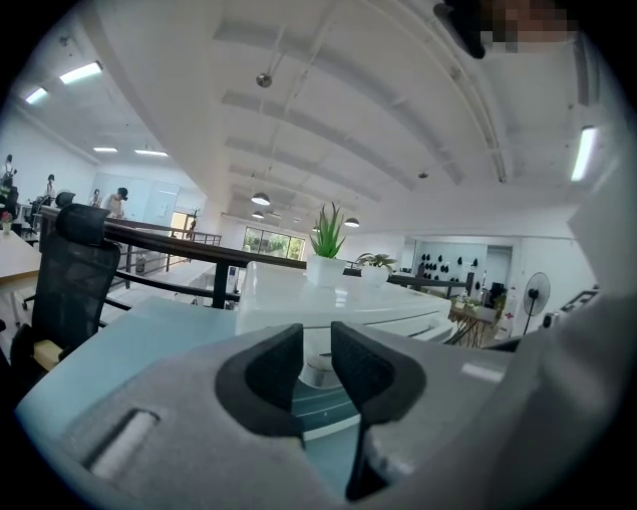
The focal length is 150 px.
- What's the range from the camera to the surface at (399, 140) in feet? Number only.
= 8.1
- Check whether the surface at (345, 165) lies at a greater depth than the surface at (336, 142).
= yes
- Is the surface at (268, 283) less than 0.2ft away from where the picture was taken?
= no
- How much farther off is the surface at (416, 167) than the surface at (226, 261) in feet? Number only.
= 8.0
- How far does the surface at (345, 165) sit from the surface at (336, 142) in feet? Number only.
= 2.7
- At what distance from the camera does the surface at (344, 145) appear in feet? Number only.
= 9.9
- Work out how far the surface at (268, 283) is from the surface at (416, 167). Give it in feet. Number only.
= 14.7
